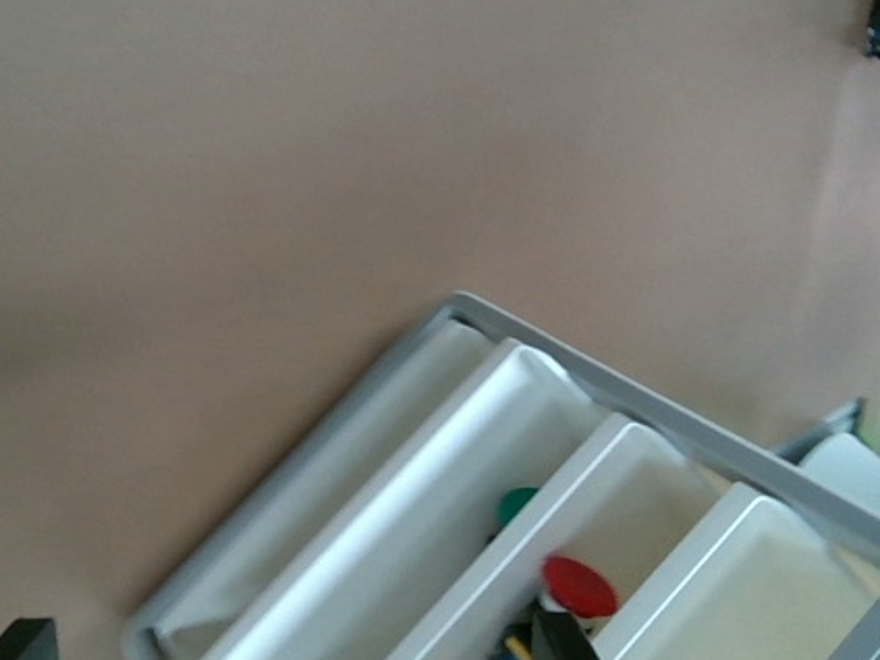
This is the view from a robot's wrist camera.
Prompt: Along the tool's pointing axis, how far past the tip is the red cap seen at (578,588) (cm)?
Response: The fingertips would draw even with the red cap seen at (578,588) after a forward move of 21.2cm.

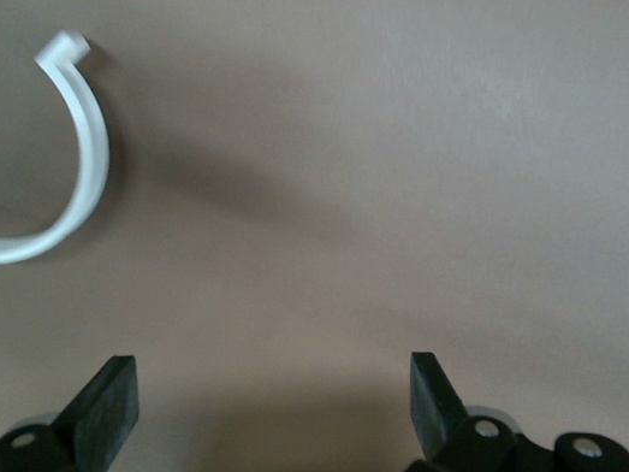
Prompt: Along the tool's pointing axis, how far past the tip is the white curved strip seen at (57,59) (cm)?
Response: The fingertips would draw even with the white curved strip seen at (57,59) after a forward move of 13.0cm.

